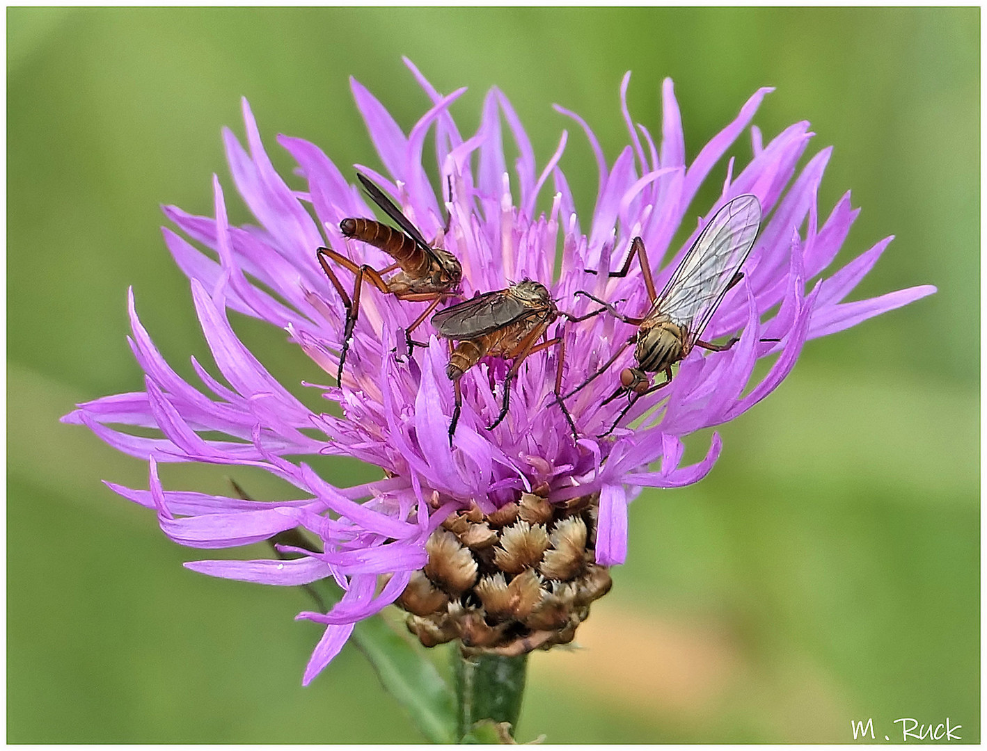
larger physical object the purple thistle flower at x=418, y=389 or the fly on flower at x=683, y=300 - The purple thistle flower
